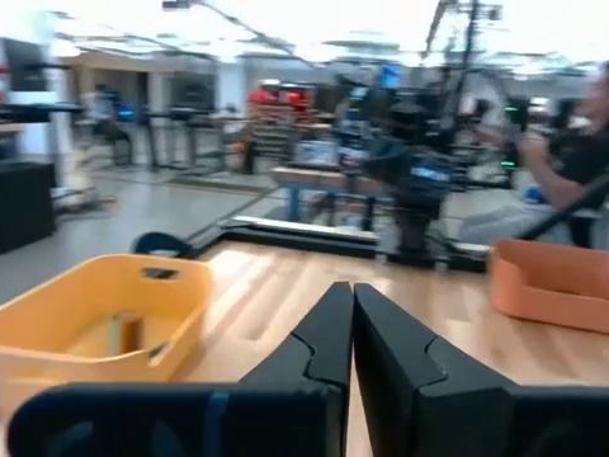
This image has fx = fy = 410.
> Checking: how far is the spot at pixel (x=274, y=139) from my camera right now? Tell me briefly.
4.80 metres from the camera.
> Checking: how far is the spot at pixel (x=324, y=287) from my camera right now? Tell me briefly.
0.62 metres from the camera.
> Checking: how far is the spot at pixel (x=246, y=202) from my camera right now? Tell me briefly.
4.47 metres from the camera.
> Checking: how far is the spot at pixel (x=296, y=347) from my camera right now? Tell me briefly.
0.07 metres from the camera.
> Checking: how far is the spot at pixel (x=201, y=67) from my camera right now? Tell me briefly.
4.75 metres from the camera.
